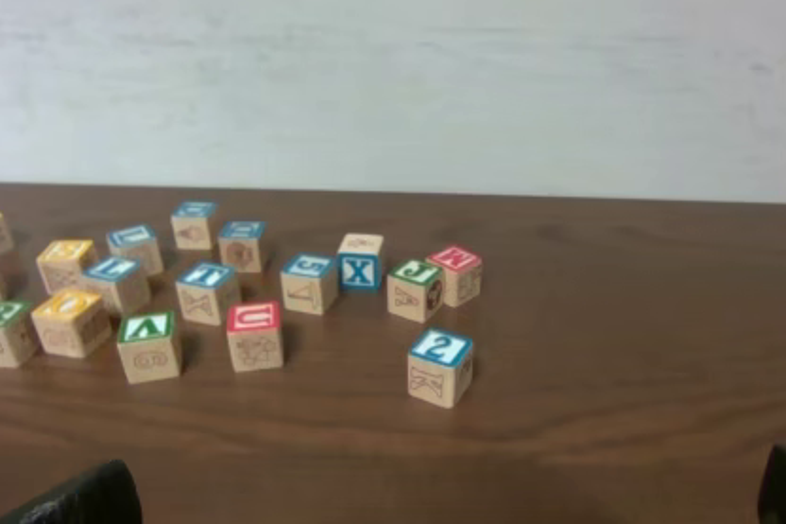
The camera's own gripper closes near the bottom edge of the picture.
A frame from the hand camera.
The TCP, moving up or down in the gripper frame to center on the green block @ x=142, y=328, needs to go 10.1 centimeters down.
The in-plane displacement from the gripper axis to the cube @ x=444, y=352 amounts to 0.4 centimeters right and 10.7 centimeters down.
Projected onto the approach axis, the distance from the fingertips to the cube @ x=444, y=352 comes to 22.8 centimeters.
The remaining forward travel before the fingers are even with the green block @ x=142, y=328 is 24.6 centimeters.
